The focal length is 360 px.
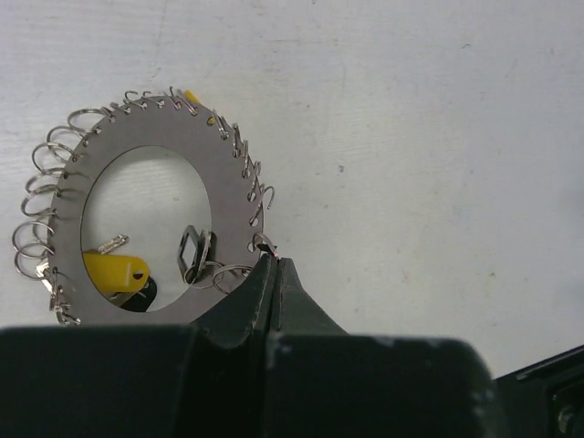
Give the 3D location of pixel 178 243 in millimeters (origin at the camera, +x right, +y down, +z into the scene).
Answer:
(-75, 13, 239)

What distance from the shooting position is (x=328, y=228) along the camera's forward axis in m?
0.276

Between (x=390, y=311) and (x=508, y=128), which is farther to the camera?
(x=508, y=128)

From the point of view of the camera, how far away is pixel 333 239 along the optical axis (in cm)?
27.9

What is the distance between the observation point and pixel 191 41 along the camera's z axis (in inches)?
9.12

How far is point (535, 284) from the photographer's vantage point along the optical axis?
361 mm

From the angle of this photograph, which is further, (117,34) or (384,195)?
(384,195)

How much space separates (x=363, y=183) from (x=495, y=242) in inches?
6.07

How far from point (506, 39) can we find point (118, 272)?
37.5 centimetres

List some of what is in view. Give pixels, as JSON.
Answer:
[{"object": "keyring", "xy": [233, 187]}]

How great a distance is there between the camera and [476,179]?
0.323m

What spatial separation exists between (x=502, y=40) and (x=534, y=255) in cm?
20.8

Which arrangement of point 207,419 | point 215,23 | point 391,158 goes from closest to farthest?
point 207,419 → point 215,23 → point 391,158

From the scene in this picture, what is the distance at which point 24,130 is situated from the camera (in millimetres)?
205

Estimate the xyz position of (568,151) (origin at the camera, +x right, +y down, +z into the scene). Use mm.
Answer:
(285, -74, 362)

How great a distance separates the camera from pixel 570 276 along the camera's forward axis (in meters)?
0.379

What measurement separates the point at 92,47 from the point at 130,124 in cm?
5.4

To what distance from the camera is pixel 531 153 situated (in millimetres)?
345
